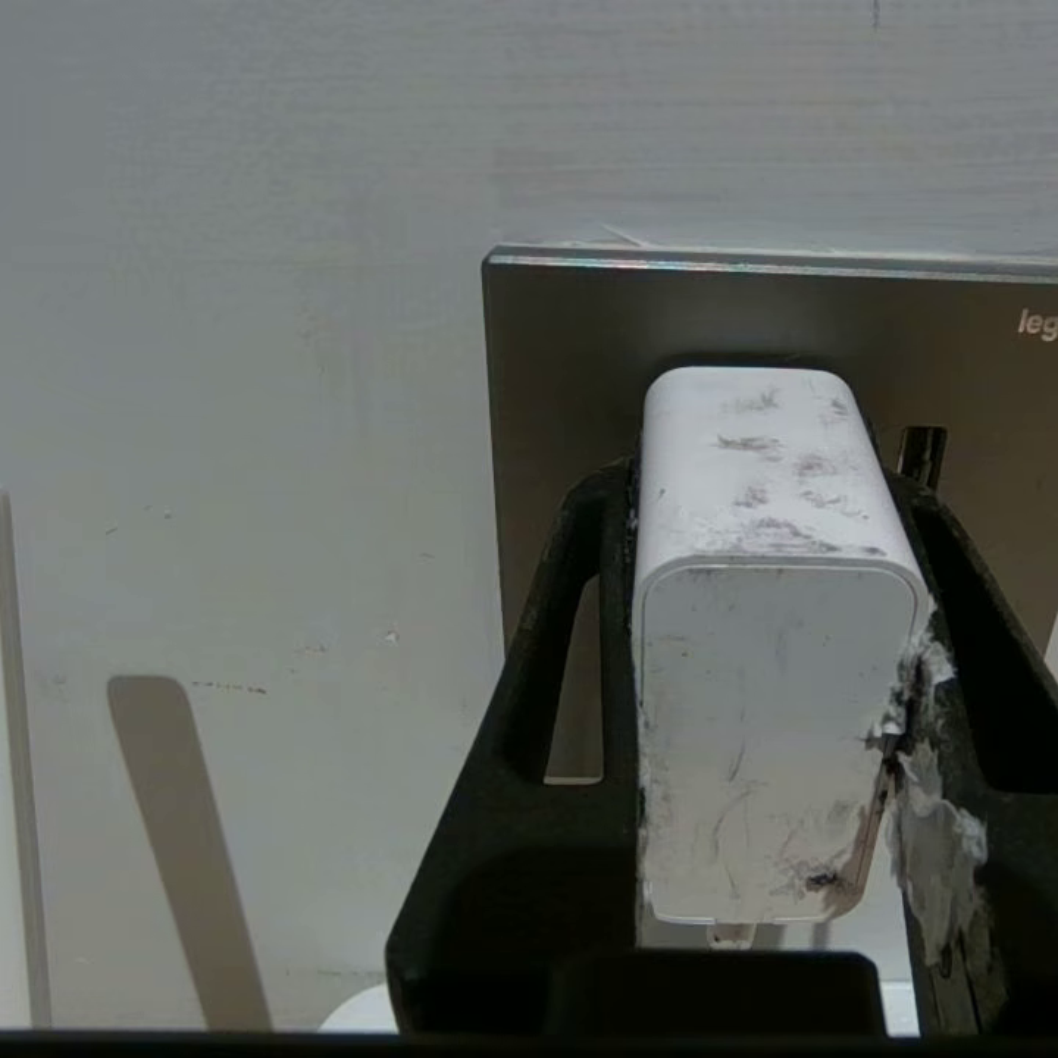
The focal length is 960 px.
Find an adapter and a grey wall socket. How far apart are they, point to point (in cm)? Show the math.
Adapter: at (778, 588), depth ≈ 8.4 cm
Grey wall socket: at (817, 331), depth ≈ 11.7 cm
Offset in the image plane ≈ 3.1 cm
Depth offset = 11.7 - 8.4 = 3.3 cm
Straight-line distance = √(offset in the image plane² + depth offset²) = √(3.1² + 3.3²) = 4.5 cm
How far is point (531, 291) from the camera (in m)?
0.12
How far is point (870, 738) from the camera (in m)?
0.10
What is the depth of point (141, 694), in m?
0.16
